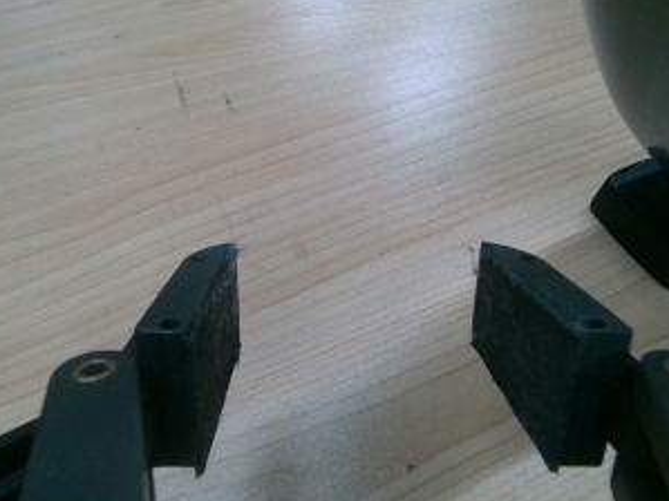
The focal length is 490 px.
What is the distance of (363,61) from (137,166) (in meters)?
0.13

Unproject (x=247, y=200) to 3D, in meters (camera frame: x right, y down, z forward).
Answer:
(-0.036, -0.021, 0.198)

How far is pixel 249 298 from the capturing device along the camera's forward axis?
169 mm

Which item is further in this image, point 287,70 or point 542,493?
point 287,70

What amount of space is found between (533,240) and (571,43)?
14.2 cm

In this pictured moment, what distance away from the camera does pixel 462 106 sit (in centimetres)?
23.2

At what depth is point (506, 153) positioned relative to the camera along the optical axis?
212 mm

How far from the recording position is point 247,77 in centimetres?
25.1

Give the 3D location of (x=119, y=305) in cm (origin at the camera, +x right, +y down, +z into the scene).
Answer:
(-7.6, 1.9, 16.8)

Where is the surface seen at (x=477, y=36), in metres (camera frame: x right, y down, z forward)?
(0.077, -0.116, 0.268)

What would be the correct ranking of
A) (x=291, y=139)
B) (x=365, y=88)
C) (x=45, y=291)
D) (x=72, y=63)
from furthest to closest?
(x=72, y=63) → (x=365, y=88) → (x=291, y=139) → (x=45, y=291)

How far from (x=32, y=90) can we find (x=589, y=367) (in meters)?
0.28

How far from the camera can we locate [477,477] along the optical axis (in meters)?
0.13

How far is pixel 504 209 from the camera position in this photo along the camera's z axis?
192mm

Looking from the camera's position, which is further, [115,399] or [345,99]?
[345,99]

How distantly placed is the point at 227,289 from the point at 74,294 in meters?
0.11

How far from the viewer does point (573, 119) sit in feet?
0.74

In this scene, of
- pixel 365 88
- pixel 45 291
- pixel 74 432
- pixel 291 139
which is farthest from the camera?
pixel 365 88

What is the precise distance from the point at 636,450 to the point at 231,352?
0.232ft

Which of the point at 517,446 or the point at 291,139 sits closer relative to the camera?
the point at 517,446

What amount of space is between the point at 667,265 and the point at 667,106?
78 mm

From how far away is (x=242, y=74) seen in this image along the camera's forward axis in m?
0.25

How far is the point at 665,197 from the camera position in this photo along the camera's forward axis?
0.561 ft
